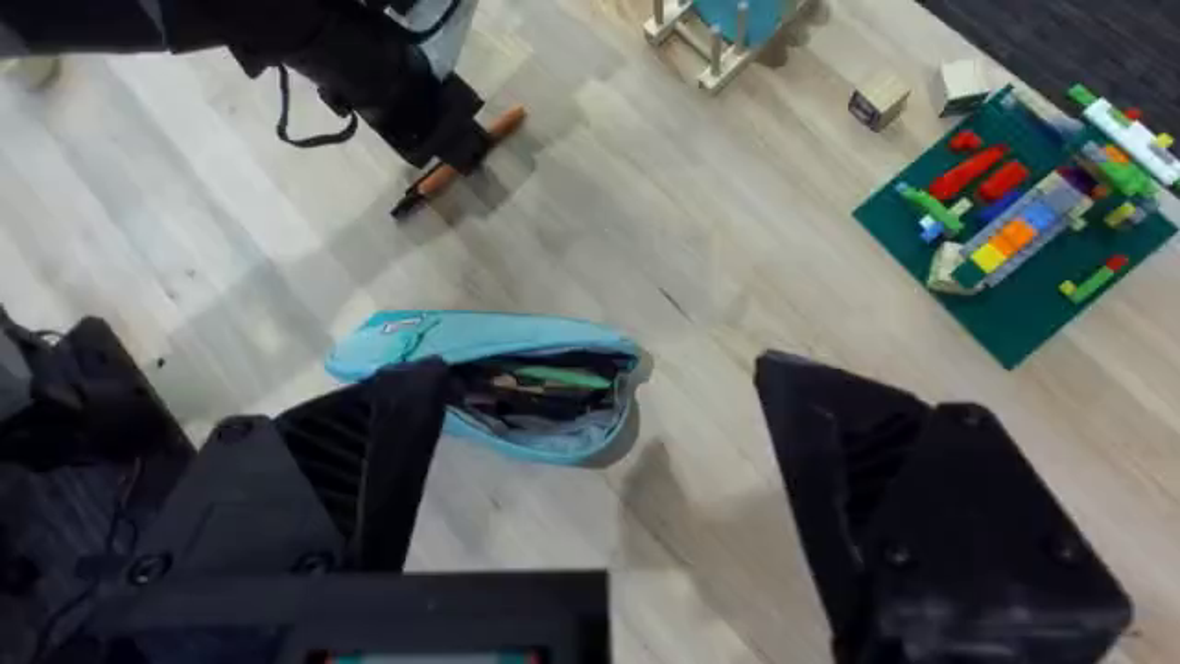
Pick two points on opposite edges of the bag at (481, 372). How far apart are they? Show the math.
True size ≈ 9.6 cm
Edges: (472, 439), (491, 311)
Size in pixels = √((491 - 472)² + (439 - 311)²) = 129 px
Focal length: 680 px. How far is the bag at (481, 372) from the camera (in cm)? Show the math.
Distance = focal length × true size / size in pixels = 680 × 9.6 / 129 = 50.6 cm
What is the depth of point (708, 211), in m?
0.545
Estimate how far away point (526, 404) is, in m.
0.496
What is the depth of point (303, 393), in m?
0.571
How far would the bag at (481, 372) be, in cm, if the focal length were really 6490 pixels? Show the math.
Distance = focal length × true size / size in pixels = 6490 × 9.6 / 129 = 483.0 cm
